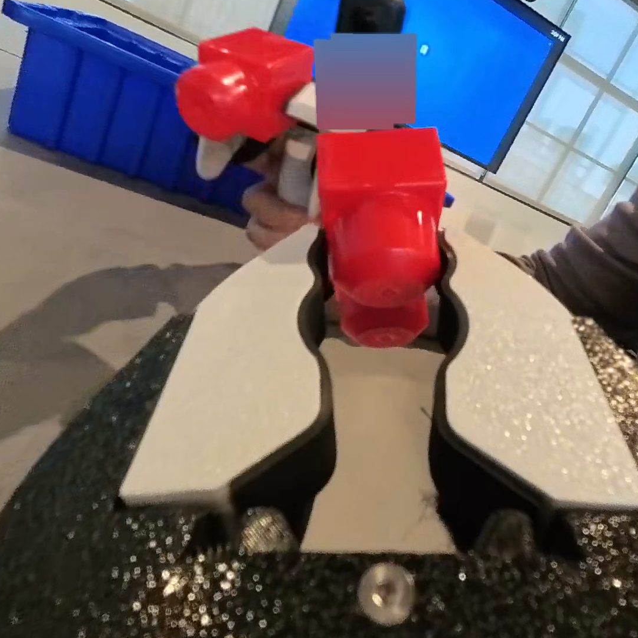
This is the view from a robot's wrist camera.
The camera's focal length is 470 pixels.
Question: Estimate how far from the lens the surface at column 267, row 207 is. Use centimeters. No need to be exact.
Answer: Roughly 28 centimeters

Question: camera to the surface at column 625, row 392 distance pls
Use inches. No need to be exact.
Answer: Roughly 3 inches

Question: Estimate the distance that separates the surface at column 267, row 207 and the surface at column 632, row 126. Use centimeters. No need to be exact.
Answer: Roughly 553 centimeters

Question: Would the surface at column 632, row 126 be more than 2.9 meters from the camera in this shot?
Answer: Yes

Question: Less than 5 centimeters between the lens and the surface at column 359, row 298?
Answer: No

